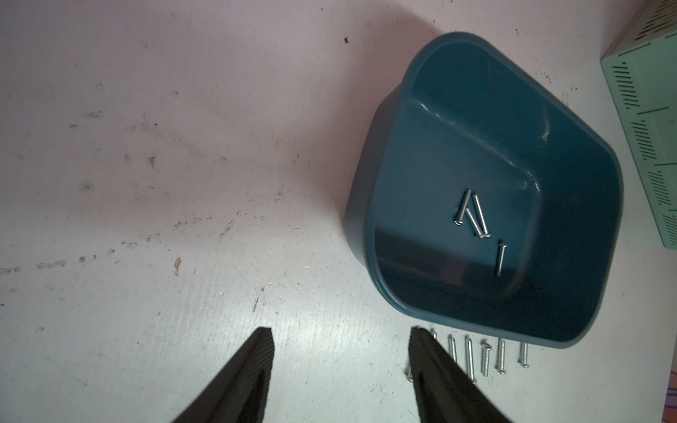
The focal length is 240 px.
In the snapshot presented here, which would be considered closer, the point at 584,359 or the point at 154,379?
the point at 154,379

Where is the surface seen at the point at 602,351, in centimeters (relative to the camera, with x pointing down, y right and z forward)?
(19.0, 37.3, 33.4)

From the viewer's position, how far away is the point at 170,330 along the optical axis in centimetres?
15.3

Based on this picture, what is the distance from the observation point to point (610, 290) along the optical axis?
13.12 inches

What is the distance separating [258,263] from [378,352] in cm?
12.9

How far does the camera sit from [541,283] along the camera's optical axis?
246 millimetres

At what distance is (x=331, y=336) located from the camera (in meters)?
0.192

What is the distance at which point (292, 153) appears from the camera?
17.3cm

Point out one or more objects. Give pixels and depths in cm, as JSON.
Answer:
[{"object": "pale bench", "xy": [146, 183], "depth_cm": 14.4}]

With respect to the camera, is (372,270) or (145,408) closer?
(372,270)

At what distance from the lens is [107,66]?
0.135m

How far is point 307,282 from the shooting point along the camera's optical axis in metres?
0.182

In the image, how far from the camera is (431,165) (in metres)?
0.213

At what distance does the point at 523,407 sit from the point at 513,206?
228mm

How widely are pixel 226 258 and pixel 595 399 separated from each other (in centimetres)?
52.4

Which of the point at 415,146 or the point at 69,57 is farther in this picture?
the point at 415,146

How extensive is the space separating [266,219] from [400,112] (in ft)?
0.361

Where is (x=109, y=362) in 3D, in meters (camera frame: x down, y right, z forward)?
(0.087, -0.139, 0.143)
